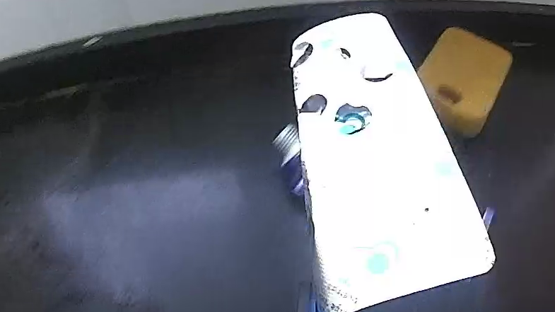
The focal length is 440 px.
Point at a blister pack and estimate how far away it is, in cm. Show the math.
Location: (380, 157)
Endpoints: (301, 180), (446, 135)
Span in the image = √((446 - 301)² + (180 - 135)²) = 152 px
Actual span ≈ 4.4 cm
Depth = focal length · actual span / span in the image = 440 · 4.4 / 152 = 12.7 cm
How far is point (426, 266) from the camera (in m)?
0.100
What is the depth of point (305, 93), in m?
0.146
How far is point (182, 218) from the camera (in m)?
0.272
